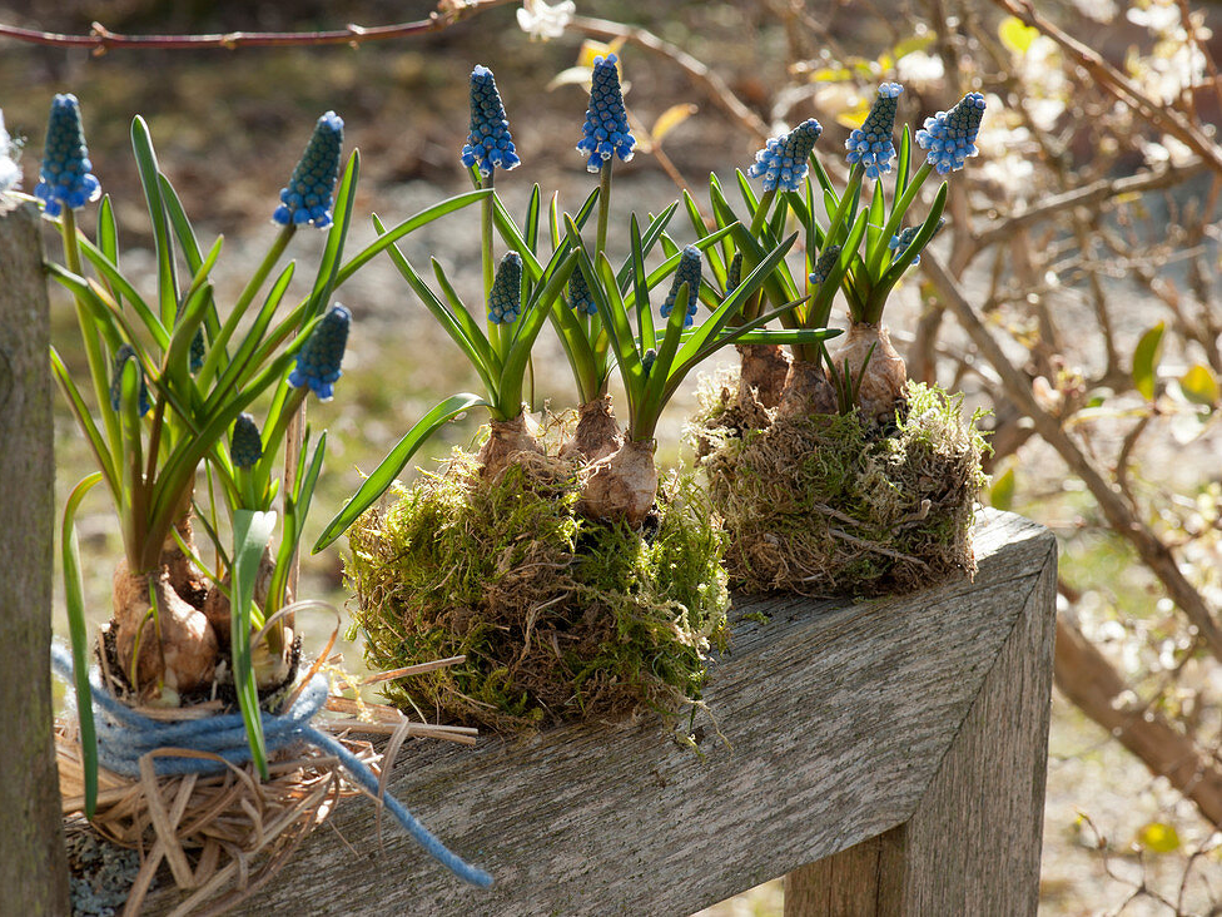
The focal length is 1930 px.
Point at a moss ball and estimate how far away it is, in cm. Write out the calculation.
Position in the image: (537, 596)
Opposite edges: (348, 574), (723, 615)
Apparent size = sqrt((723 - 348)**2 + (615 - 574)**2) = 377 px
Real size ~ 13.1 cm
Depth = focal length * real size / apparent size = 1930 * 13.1 / 377 = 67.1 cm
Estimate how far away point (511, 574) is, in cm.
66.1
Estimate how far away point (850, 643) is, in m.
0.761
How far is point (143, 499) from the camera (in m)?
0.593
